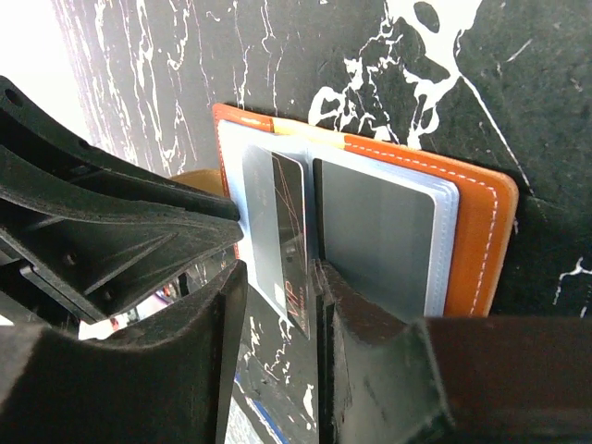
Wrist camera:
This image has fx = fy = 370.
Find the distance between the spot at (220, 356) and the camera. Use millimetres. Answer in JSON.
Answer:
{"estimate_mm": 95}
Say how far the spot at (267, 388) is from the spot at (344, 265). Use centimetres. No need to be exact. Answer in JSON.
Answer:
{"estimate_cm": 20}
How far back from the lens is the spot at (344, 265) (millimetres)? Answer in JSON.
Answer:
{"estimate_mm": 135}
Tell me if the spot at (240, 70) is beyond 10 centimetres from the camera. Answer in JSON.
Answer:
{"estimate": true}
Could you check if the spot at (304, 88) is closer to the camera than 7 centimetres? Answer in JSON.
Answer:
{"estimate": false}
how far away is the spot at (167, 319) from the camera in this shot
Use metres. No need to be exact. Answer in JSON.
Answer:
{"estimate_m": 0.08}
